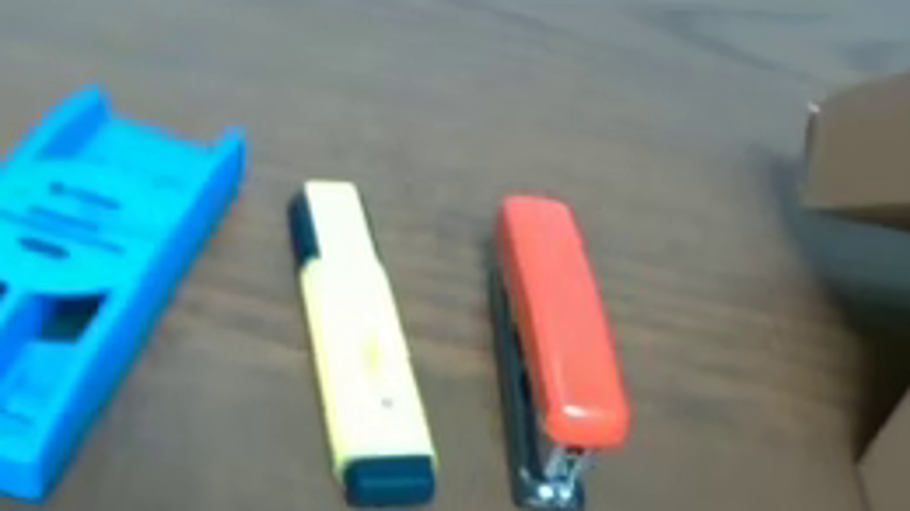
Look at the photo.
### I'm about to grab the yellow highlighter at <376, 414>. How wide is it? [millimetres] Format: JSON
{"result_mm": 24}

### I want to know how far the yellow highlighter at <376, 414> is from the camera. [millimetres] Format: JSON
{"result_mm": 292}

